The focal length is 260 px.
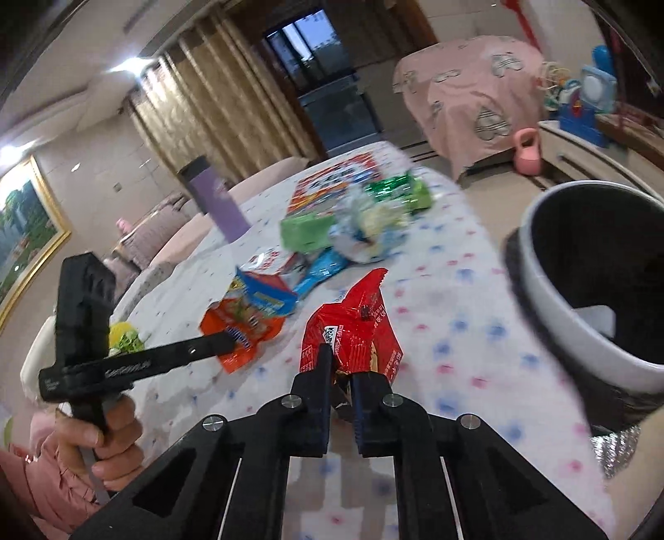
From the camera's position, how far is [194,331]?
0.318m

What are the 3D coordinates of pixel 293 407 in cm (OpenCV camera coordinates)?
(-1.4, 3.8, 7.2)

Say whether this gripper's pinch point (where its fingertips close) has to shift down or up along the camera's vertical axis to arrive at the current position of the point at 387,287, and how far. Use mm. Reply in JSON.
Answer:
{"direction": "up", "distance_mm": 34}

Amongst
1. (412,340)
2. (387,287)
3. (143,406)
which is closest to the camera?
(412,340)

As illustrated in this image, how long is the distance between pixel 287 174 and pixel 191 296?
5.220ft

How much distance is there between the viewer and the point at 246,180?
1963mm

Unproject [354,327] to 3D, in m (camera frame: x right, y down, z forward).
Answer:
(0.008, 0.019, 0.117)

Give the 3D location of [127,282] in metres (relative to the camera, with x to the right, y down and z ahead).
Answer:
(-1.829, -0.027, 1.664)

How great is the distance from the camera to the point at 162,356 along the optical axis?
0.138 m

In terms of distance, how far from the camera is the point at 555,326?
107mm

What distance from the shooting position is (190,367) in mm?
260

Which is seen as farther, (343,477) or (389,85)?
(389,85)

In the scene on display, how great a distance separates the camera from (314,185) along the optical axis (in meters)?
0.437

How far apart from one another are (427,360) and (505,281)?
83 millimetres

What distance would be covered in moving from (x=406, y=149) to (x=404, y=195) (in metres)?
2.267

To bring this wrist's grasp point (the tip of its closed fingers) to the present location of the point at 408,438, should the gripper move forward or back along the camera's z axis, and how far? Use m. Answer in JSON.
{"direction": "back", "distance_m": 0.069}

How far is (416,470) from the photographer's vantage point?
0.155 ft

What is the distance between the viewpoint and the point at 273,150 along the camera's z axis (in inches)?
81.25

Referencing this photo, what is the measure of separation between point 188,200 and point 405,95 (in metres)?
2.443

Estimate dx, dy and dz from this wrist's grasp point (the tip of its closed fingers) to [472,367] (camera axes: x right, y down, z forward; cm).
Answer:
(8.1, 1.3, 0.5)

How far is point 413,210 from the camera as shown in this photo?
280mm

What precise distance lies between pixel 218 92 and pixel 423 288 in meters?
2.560

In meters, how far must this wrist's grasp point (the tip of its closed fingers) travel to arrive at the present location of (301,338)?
0.097

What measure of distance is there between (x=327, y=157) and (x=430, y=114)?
1.267 meters

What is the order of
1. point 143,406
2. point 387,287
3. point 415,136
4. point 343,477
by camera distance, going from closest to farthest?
1. point 343,477
2. point 387,287
3. point 143,406
4. point 415,136

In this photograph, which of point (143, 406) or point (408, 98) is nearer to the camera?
point (143, 406)

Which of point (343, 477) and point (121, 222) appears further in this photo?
point (121, 222)
